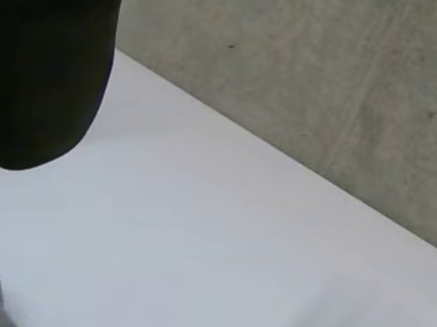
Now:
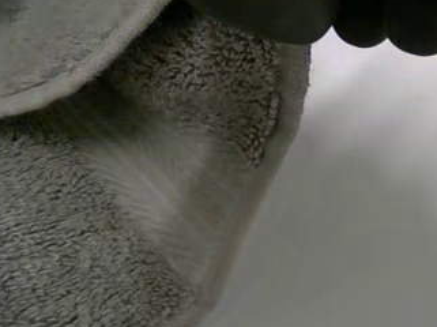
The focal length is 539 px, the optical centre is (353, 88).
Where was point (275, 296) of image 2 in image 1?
out of view
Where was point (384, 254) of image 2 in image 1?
out of view
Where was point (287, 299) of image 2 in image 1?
out of view
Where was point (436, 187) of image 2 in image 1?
out of view
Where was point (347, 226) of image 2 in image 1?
out of view
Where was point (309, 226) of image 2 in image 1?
out of view
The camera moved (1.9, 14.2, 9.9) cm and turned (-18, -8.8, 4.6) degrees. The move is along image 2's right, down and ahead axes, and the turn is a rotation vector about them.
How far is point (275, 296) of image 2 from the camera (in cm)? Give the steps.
In image 1: out of view, so can't triangulate
Depth: about 16.2 cm
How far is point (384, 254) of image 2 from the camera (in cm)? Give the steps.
In image 1: out of view, so can't triangulate
Depth: about 18.4 cm
